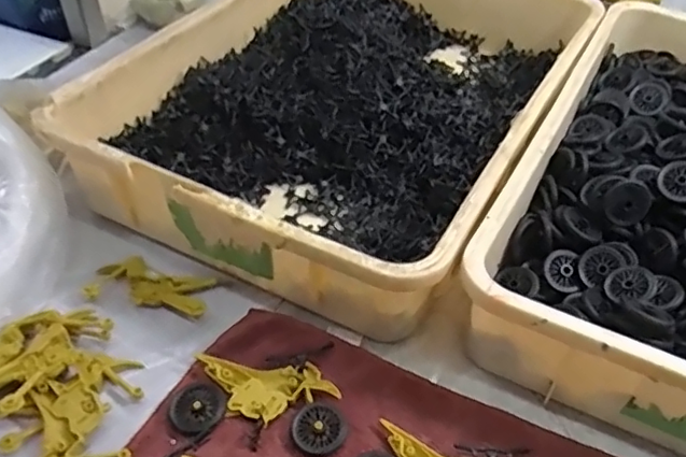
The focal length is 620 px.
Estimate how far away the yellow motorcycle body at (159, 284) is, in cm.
49.8
